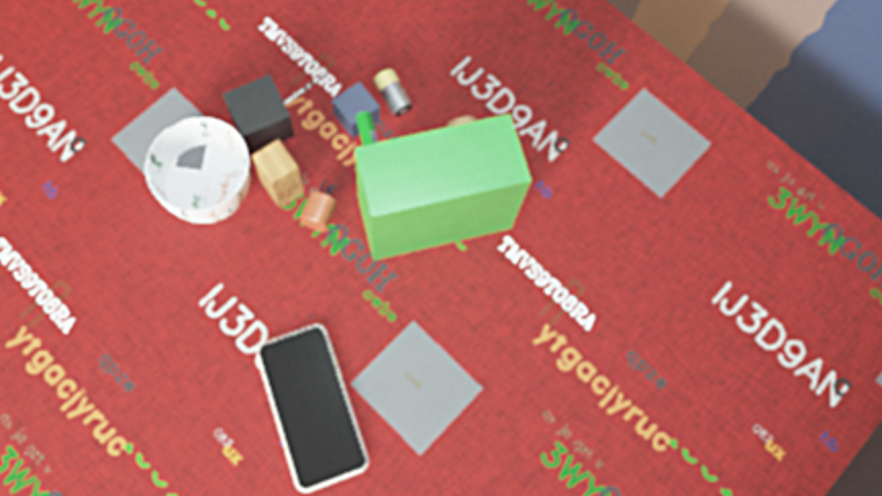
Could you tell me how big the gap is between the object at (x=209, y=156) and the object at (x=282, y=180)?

Around 0.7 cm

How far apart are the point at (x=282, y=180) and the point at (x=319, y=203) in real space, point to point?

Around 5.2 cm

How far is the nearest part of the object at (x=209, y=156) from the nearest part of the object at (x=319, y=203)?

Around 6.7 cm

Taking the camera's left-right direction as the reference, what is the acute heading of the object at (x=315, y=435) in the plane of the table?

Around 69 deg

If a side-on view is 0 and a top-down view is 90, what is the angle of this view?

Around 73 deg

